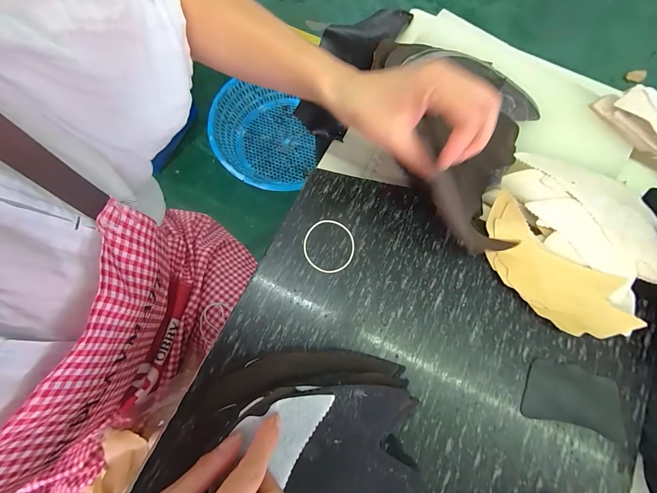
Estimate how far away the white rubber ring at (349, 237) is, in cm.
32.4
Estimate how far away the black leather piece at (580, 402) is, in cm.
28.6
